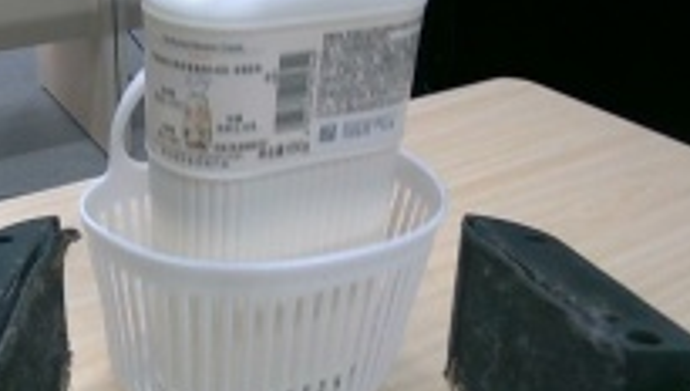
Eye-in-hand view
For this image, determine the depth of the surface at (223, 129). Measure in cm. Around 23.3 cm.
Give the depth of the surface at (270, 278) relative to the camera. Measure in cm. Around 24.0 cm.
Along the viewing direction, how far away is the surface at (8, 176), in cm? Around 167.1 cm.
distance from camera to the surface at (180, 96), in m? Around 0.229 m.
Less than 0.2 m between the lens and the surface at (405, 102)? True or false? False.
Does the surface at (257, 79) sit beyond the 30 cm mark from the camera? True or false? False.
